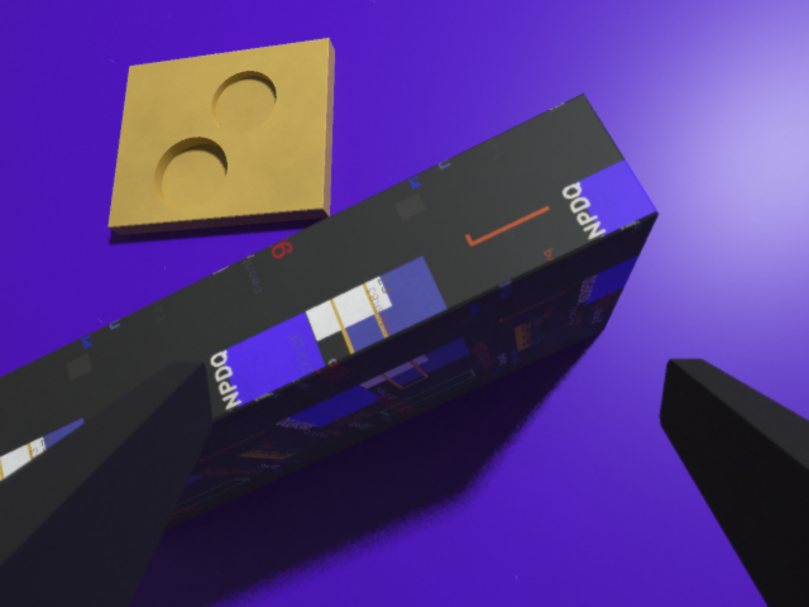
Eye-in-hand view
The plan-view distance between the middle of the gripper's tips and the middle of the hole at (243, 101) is 22.9cm.
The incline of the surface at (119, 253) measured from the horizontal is 0°.
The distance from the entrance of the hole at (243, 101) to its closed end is 0.5cm.
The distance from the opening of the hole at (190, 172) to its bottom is 0.8cm.
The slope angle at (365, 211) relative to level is 0°.
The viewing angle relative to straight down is 19°.
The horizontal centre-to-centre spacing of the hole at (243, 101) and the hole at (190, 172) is 5.1cm.
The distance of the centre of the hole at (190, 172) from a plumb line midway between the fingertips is 21.7cm.
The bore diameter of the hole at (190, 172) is 4.5cm.
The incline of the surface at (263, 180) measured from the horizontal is 0°.
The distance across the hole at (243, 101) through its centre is 4.0cm.
